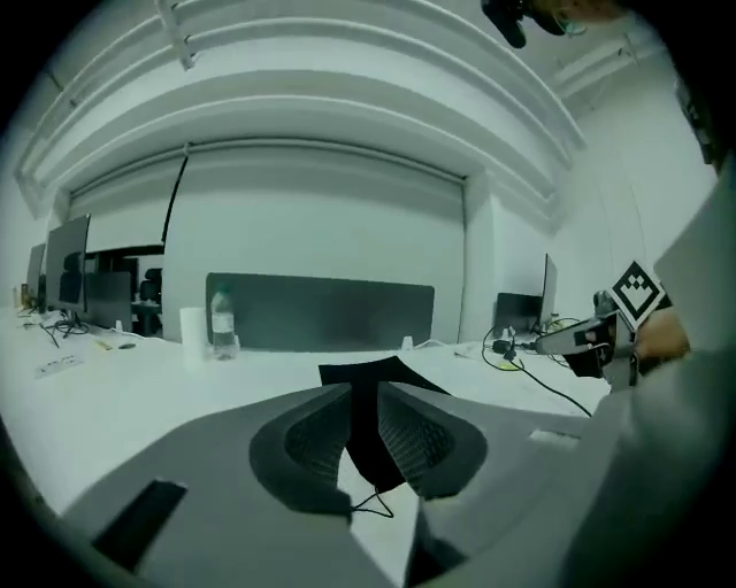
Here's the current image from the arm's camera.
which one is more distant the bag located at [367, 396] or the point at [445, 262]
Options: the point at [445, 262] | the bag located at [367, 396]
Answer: the point at [445, 262]
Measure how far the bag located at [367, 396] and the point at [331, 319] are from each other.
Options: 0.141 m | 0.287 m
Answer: 0.287 m
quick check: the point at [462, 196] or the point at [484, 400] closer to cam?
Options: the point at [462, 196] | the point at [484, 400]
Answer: the point at [484, 400]
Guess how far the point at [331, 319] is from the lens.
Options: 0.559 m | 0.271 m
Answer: 0.559 m
